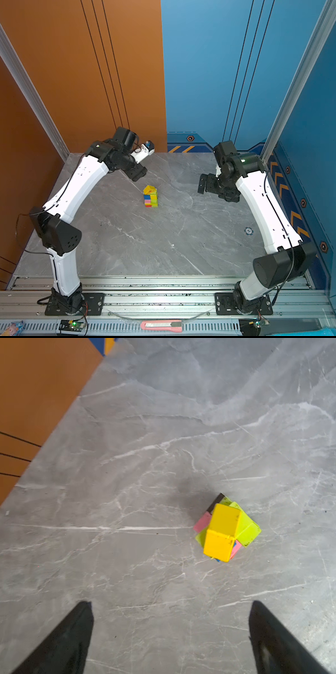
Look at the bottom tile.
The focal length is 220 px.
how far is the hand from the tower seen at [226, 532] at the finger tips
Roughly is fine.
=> 14 centimeters
